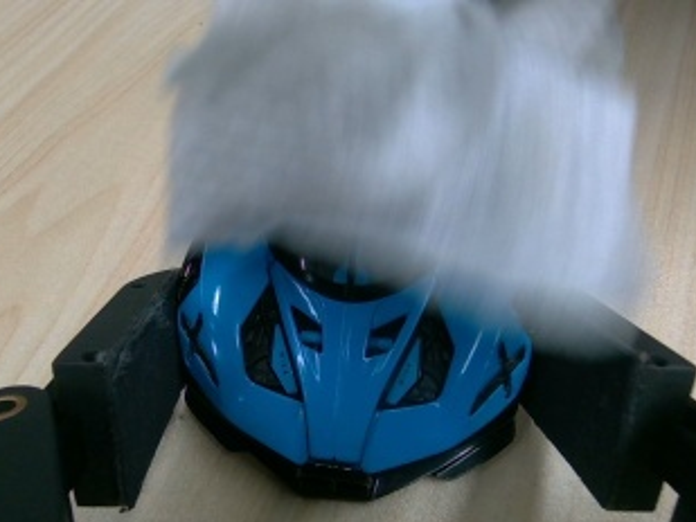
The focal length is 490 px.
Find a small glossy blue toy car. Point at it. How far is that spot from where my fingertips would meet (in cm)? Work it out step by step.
Where the fingertips would meet: pixel (343, 302), depth ≈ 11.4 cm
Small glossy blue toy car: pixel (357, 383), depth ≈ 7.5 cm
Forward = object depth - fingertip depth = 7.5 - 11.4 = -3.9 cm
Right of the fingertips ≈ -0.1 cm
Down from the fingertips ≈ 1.0 cm
Straight-line distance = sqrt(forward^2 + right^2 + down^2) = sqrt((-3.9)^2 + (-0.1)^2 + 1.0^2) = 4.0 cm
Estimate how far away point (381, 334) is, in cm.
7.7
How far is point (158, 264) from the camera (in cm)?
12.6
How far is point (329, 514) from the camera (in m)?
0.095
